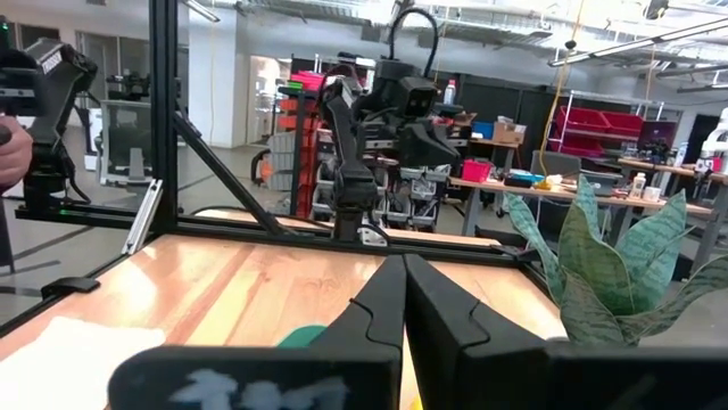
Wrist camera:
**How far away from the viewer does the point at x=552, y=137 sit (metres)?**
Approximately 3.81 m.

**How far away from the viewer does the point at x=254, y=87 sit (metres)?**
Approximately 4.91 m.

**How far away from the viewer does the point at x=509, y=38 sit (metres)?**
Approximately 4.15 m.

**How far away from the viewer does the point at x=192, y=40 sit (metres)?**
Approximately 4.65 m.

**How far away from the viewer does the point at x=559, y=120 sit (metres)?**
Approximately 3.78 m.

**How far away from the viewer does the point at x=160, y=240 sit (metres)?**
Approximately 0.66 m.

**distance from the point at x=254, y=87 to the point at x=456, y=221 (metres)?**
Around 3.29 m.

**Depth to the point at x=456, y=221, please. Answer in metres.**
3.34 m, roughly.

